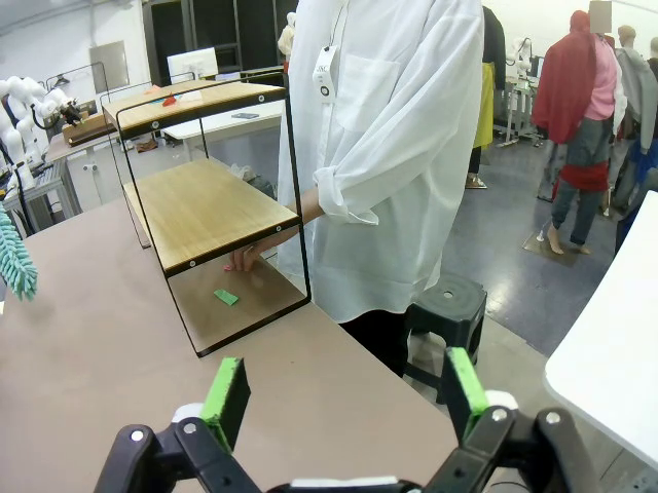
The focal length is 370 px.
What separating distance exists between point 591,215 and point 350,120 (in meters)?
2.17

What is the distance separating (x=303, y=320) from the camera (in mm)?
581

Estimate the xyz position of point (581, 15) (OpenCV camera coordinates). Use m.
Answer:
(1.625, -1.558, 1.606)

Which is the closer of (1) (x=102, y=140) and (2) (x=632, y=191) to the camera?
(1) (x=102, y=140)

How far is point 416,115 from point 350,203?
163 millimetres

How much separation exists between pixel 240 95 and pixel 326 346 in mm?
364

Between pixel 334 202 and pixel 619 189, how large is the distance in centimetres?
317.6

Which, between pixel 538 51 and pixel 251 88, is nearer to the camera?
pixel 251 88

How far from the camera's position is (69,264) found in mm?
753

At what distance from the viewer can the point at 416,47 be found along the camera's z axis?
0.49 metres

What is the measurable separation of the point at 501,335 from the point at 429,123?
55.48 inches

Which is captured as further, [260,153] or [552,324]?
[260,153]

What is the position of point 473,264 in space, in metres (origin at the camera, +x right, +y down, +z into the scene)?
(0.869, 0.045, 2.120)

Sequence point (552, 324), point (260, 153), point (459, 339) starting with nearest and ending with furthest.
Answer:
point (459, 339), point (552, 324), point (260, 153)

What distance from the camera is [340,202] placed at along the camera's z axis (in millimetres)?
540

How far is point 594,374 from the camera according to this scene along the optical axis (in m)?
0.43

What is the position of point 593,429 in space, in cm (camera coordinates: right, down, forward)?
(104.7, 68.5, 108.2)

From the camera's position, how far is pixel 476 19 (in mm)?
430

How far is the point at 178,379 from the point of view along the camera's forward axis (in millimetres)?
486

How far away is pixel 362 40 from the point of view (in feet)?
1.80

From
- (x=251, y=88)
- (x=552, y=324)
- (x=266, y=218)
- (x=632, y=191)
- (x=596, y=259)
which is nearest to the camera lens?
(x=251, y=88)

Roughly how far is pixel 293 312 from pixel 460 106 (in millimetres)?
418

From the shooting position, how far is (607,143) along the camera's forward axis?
1691mm
